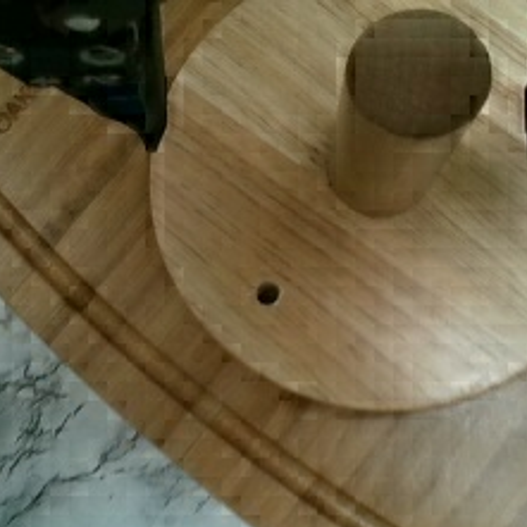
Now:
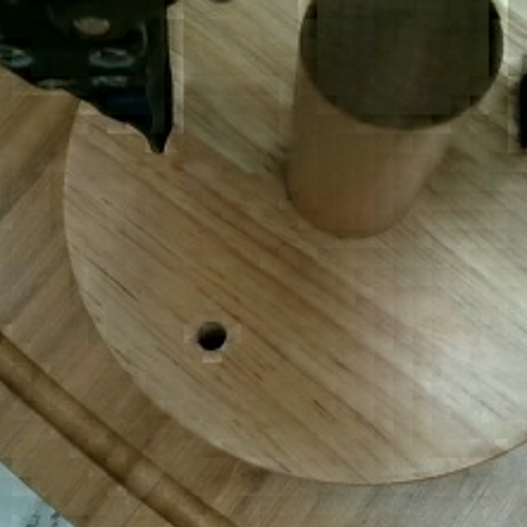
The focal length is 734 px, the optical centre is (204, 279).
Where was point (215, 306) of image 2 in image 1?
[271, 270]
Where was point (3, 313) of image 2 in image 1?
[96, 274]
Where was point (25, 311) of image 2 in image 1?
[113, 273]
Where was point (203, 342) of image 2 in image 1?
[261, 298]
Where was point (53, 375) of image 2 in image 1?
[136, 325]
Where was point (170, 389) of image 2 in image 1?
[234, 334]
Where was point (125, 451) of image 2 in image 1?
[193, 387]
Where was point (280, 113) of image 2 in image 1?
[324, 116]
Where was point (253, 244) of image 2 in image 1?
[301, 221]
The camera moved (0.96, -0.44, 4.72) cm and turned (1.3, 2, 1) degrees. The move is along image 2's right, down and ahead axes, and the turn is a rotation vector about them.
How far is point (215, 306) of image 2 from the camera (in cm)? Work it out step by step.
Same point in image 1: (271, 270)
Lens distortion: small
With the camera's turn undone = (271, 270) rotated by (-1.3, -2, -1) degrees = (245, 286)
Parallax in x = 245 - 215 = 30 px
Pixels from centre = 245 - 204 = 41 px
Depth = (focal length × move right - pixels from centre × move ahead) / parallax = (734 × 0.96 - 41 × 4.72) / 30 = (704.64 - 193.52) / 30 = 511.12 / 30 = 17.0 cm
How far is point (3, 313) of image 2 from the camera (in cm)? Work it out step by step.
Same point in image 1: (96, 274)
Lens distortion: small
With the camera's turn undone = (96, 274) rotated by (-1.3, -2, -1) degrees = (70, 293)
Parallax in x = 70 - 3 = 67 px
Pixels from centre = 70 - 204 = -134 px
Depth = (focal length × move right - pixels from centre × move ahead) / parallax = (734 × 0.96 - (-134) × 4.72) / 67 = (704.64 - (-632.48)) / 67 = 1337.12 / 67 = 20.0 cm
